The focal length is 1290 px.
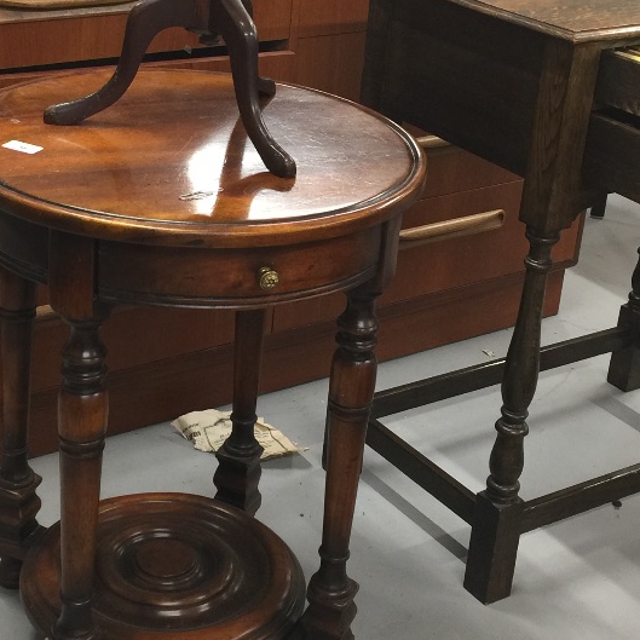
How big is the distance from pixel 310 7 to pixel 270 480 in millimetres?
807

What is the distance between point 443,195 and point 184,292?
3.95 feet

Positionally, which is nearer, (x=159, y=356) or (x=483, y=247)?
(x=159, y=356)

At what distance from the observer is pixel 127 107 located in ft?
5.36

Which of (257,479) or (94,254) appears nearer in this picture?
(94,254)

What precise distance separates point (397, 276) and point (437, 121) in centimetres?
55

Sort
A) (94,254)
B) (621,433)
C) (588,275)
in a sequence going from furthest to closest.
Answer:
(588,275) → (621,433) → (94,254)

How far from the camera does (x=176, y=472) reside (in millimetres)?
2201

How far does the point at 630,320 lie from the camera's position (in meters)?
2.57

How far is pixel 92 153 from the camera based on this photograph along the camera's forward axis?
4.83 feet

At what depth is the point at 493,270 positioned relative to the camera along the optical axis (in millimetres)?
2701

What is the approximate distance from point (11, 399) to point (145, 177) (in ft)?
1.62

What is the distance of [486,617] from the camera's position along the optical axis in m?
1.98

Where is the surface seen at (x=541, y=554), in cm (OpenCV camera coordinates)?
(35, 38, 214)

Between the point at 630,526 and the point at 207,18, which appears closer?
the point at 207,18

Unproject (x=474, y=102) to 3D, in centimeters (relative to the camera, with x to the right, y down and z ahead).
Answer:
(23, -32, 192)

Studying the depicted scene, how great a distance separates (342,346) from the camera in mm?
1577

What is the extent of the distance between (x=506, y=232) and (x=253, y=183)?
1312 millimetres

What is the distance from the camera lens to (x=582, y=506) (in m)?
2.05

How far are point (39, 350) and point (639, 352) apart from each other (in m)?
1.20

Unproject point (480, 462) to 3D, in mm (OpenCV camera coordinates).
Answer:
(287, 254, 2365)

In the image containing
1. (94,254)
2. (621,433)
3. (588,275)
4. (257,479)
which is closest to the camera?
(94,254)

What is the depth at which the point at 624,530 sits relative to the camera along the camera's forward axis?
2.23 metres
